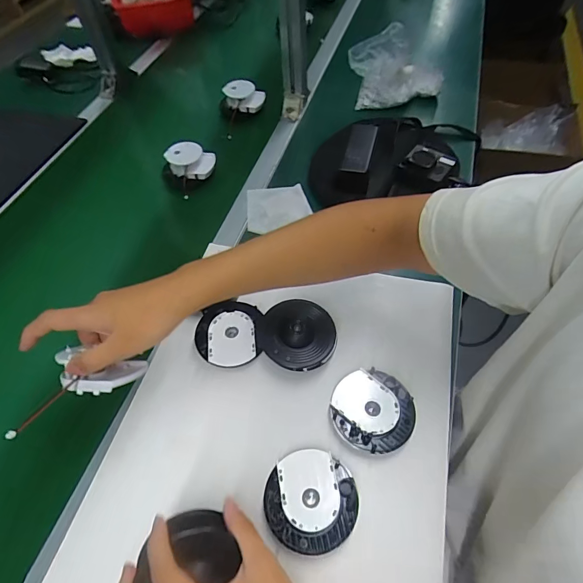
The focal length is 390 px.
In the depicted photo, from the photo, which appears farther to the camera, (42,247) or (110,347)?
(42,247)

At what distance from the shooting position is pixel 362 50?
0.776 meters

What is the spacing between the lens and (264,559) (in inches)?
12.41

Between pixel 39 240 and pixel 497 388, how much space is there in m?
1.249

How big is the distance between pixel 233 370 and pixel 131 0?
1.121 metres

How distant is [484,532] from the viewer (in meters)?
0.390

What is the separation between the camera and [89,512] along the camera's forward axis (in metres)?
0.435

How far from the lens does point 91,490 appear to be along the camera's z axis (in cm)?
44.6

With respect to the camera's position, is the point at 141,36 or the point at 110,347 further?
the point at 141,36

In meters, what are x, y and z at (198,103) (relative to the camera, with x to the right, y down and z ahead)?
(-0.326, -0.659, 1.370)

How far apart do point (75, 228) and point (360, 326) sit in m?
1.011

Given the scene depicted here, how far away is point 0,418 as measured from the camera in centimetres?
83.5

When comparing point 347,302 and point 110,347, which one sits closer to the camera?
point 110,347

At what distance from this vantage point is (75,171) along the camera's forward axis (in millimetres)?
1091

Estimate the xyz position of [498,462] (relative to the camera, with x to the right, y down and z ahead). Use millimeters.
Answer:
(195, 161, 369)

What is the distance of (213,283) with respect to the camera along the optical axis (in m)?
0.373

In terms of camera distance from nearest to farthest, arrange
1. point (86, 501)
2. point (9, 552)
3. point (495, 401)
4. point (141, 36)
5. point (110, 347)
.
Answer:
1. point (110, 347)
2. point (495, 401)
3. point (86, 501)
4. point (9, 552)
5. point (141, 36)

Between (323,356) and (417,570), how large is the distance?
0.235m

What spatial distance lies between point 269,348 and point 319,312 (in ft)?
0.270

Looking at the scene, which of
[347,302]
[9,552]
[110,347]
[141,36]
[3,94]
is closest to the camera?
[110,347]

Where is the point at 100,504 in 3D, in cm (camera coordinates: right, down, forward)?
(-21.4, 23.9, 44.0)

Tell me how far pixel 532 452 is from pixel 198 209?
106.6 cm

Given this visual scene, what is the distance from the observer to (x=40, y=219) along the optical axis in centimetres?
112.8
